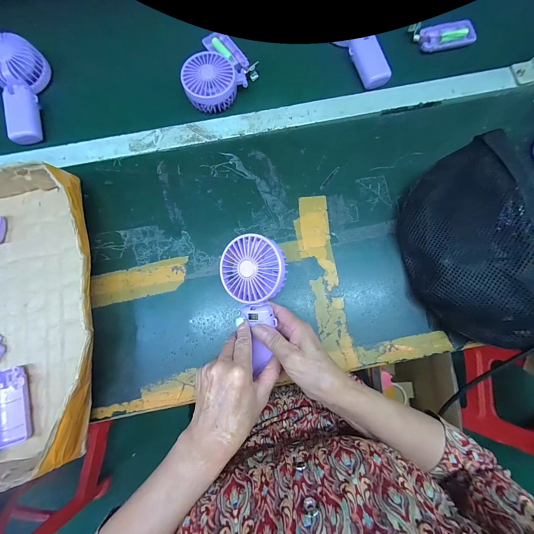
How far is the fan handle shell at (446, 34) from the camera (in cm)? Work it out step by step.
Opposite edges: (417, 42), (475, 31)
True size ~ 10.7 cm
Size in the image = sqrt((475 - 417)**2 + (42 - 31)**2) = 59 px
Focal length ~ 240 px
Distance = focal length * true size / size in the image = 240 * 10.7 / 59 = 43.5 cm
